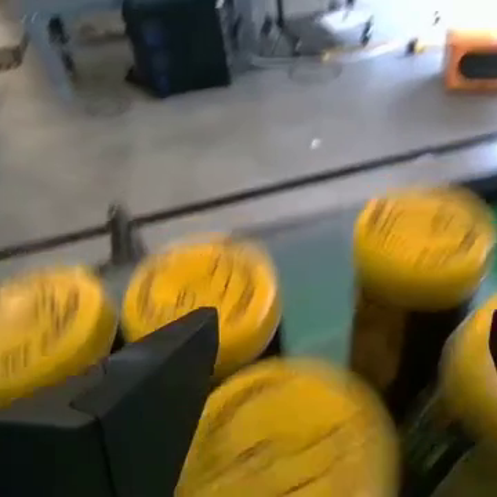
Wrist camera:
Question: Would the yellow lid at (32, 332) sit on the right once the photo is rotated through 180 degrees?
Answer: Yes

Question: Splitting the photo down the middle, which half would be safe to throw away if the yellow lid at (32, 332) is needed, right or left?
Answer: Right

